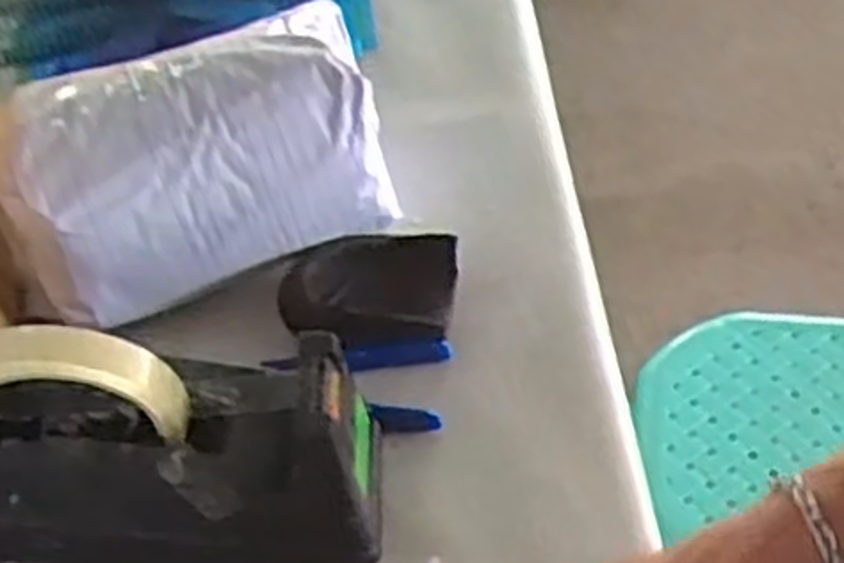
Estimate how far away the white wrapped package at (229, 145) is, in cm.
61.0
